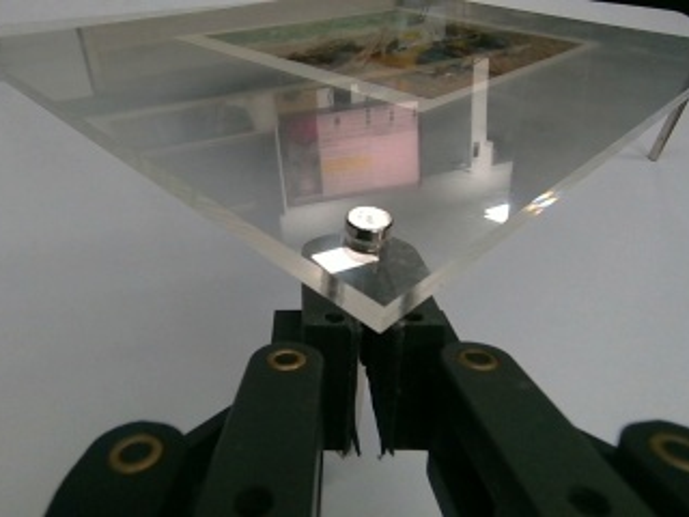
real distance the spot at pixel (603, 222) to the spot at pixel (203, 255):
20.1 centimetres
the spot at pixel (382, 399) z distance from camera:
8.4 centimetres
real distance the spot at pixel (382, 399) to the spot at pixel (110, 291):
10.3 centimetres
the spot at pixel (85, 356) z distance from camera:
12.9 centimetres
